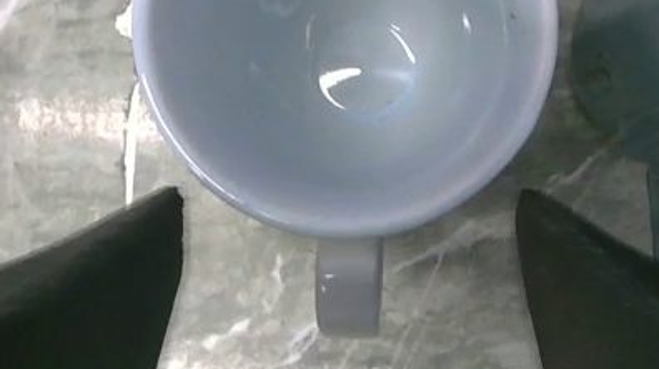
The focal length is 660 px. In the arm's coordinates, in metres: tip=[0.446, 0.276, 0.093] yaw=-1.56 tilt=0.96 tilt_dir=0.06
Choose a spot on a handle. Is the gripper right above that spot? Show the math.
Handle: at (346, 261)
Spot straight below the gripper: (348, 205)
Gap right in the picture ≈ 0.001 m
Gap up in the picture ≈ -0.011 m
Picture right, in the arm's axes = (cos(yaw), sin(yaw)) = (cos(-1.56), sin(-1.56)) = (0.011, -1.000)
Picture up, in the arm's axes = (-sin(yaw), cos(yaw)) = (1.000, 0.011)
Move = gap right × picture right + gap up × picture up = 0.001 × (0.011, -1.000) + (-0.011) × (1.000, 0.011) = (-0.011, -0.001) m
Goal = tip + move = (0.446, 0.276) + (-0.011, -0.001) = (0.435, 0.275) m
Distance to move = √((-0.011)² + (-0.001)²) = 0.011 m
Lined up (within 0.02 m)? 0.011 < 0.02, so yes
